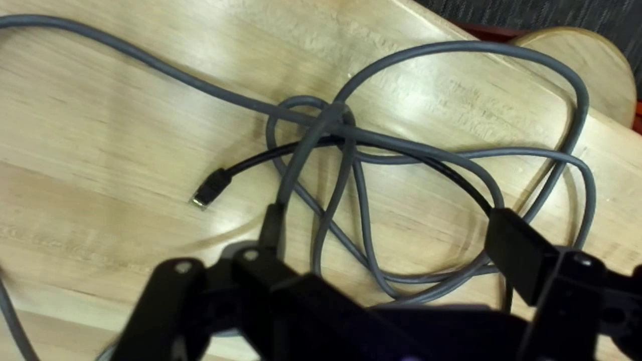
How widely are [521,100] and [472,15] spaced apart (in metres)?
0.988

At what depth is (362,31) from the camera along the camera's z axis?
217 millimetres

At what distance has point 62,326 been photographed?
257mm

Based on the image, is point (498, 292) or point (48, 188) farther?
point (498, 292)

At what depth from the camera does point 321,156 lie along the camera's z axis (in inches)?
9.49

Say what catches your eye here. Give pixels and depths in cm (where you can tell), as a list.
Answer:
- counter (75,125): 21.4 cm
- black cord (256,159)

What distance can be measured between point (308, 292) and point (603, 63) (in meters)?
0.704

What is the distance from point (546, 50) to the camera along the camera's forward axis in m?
0.563

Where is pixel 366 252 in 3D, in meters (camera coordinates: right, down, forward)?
(0.032, 0.051, 0.260)

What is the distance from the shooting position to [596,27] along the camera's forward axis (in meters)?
1.240

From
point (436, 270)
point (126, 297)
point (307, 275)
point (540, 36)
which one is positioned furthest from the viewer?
point (540, 36)

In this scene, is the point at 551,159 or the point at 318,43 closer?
the point at 318,43

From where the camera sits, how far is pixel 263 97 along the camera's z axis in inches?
8.77

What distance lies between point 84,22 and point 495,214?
226 mm

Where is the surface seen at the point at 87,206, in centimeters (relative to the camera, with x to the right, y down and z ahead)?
(-14.8, 1.6, 23.2)

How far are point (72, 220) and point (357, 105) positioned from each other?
196 mm

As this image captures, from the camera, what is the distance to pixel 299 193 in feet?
0.801

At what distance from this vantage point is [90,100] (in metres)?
0.210
